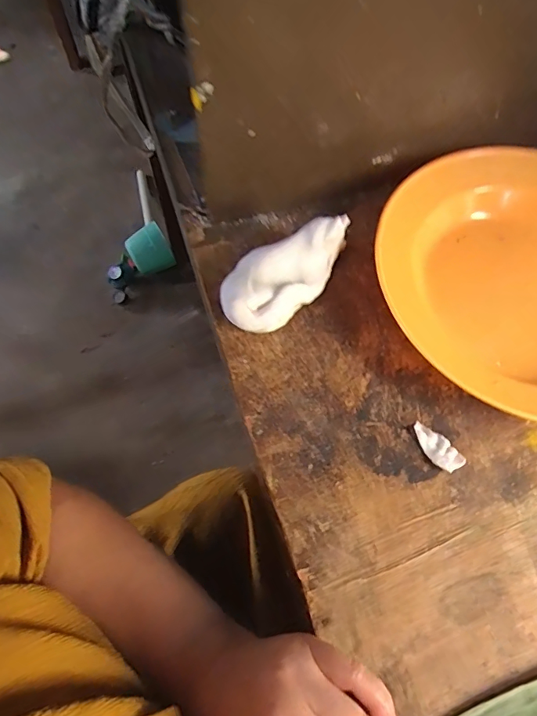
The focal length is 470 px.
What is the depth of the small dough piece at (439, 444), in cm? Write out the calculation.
Edges: (414, 423), (457, 470)
Physical span ≈ 4.0 cm
Apparent span = √((457 - 414)² + (470 - 423)²) = 64 px
Distance from the camera = focal length × physical span / apparent span = 470 × 4.0 / 64 = 29.4 cm
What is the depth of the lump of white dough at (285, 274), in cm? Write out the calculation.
Edges: (228, 321), (350, 219)
Physical span ≈ 11.0 cm
Apparent span = √((350 - 228)² + (321 - 219)²) = 159 px
Distance from the camera = focal length × physical span / apparent span = 470 × 11.0 / 159 = 32.5 cm
